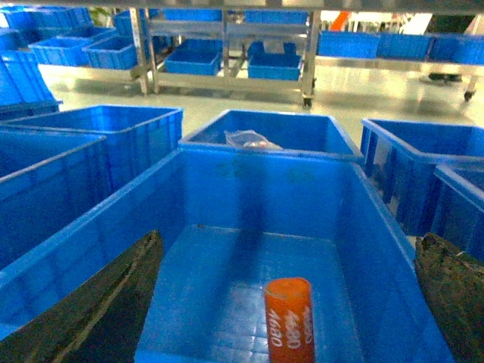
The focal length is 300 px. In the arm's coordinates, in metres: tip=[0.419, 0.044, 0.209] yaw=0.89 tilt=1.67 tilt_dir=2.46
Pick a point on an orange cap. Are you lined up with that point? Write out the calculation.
Orange cap: at (289, 324)
Spot straight below the gripper: below the picture
Gap right in the picture: about 0.027 m
Gap up in the picture: about 0.085 m
Picture right, in the arm's axes = (cos(yaw), sin(yaw)) = (cos(0.89), sin(0.89)) = (0.629, 0.777)
Picture up, in the arm's axes = (-sin(yaw), cos(yaw)) = (-0.777, 0.629)
Move = gap right * picture right + gap up * picture up = 0.027 * (0.629, 0.777) + 0.085 * (-0.777, 0.629) = (-0.049, 0.074) m
New position = tip + move = (0.419, 0.044) + (-0.049, 0.074) = (0.370, 0.118) m
Length of the move = sqrt((-0.049)^2 + 0.074^2) = 0.089 m
Lined up (within 0.02 m)? 0.089 >= 0.02, so no
